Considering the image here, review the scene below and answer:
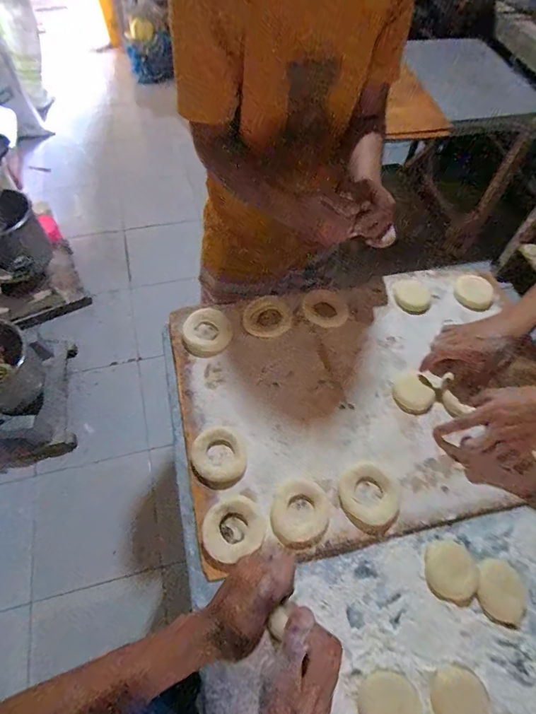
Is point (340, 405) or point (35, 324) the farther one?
point (35, 324)

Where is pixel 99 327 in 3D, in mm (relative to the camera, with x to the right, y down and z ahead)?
(-752, -131, 1759)

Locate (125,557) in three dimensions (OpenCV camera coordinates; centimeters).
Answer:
(-49.0, 68.9, 135.6)

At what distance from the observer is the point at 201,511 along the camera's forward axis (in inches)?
20.54

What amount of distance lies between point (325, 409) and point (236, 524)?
208 millimetres

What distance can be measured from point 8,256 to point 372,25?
1.46 meters

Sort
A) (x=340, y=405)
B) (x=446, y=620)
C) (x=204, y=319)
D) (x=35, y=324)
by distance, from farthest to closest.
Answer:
(x=35, y=324)
(x=204, y=319)
(x=340, y=405)
(x=446, y=620)

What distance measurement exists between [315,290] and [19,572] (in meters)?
1.41

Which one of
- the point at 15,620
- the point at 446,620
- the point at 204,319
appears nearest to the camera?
the point at 446,620

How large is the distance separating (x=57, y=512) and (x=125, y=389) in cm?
49.2

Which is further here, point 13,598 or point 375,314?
point 13,598

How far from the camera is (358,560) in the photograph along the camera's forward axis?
0.51m

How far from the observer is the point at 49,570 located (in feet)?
4.40

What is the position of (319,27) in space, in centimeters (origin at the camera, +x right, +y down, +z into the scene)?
(9.2, -58.3, 69.7)

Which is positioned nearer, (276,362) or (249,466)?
(249,466)

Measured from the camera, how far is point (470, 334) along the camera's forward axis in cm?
61.3

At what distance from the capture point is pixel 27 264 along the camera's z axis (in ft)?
5.12

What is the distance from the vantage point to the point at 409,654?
0.46 metres

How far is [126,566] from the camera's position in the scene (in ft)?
4.41

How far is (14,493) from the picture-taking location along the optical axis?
140.4 cm

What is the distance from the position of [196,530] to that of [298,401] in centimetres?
23.0

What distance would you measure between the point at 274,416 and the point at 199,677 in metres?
0.32

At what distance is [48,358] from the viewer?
64.16 inches
